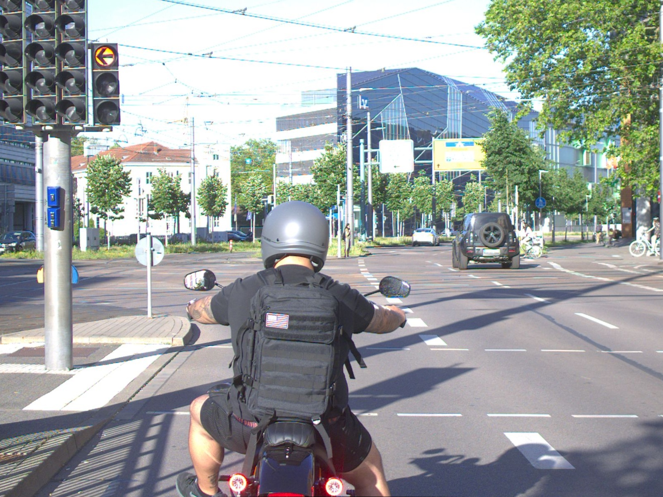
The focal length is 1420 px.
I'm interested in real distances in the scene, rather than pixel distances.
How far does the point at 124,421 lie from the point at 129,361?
177 inches

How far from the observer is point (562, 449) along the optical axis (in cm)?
974

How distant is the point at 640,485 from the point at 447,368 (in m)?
6.73

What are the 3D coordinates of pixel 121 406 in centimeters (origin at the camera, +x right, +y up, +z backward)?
(-172, -128, -1160)

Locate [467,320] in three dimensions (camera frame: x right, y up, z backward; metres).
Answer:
(2.08, -1.10, -21.67)

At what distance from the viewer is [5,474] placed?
790 cm

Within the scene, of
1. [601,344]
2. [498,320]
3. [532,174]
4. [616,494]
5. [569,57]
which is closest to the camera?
[616,494]

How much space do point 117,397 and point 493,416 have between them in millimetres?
3255

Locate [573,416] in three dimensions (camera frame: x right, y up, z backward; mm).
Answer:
(1935, -1333, -11371)

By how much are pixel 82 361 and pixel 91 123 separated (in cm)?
235

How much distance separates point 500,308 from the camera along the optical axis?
24.8 meters

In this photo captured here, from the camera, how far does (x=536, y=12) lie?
209 feet

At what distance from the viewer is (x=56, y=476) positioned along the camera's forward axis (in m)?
8.26

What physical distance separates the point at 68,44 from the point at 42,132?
0.90 metres

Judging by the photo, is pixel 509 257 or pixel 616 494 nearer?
pixel 616 494

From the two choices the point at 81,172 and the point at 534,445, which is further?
the point at 81,172

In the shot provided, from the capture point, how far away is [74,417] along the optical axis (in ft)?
35.6

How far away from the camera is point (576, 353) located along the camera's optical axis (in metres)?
17.1

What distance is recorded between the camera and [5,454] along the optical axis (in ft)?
28.2

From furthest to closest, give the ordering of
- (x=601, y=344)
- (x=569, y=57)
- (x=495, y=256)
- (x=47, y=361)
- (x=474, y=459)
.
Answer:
(x=569, y=57)
(x=495, y=256)
(x=601, y=344)
(x=47, y=361)
(x=474, y=459)

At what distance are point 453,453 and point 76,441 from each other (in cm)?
247

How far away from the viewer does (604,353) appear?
55.3 feet

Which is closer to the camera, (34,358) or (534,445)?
(534,445)
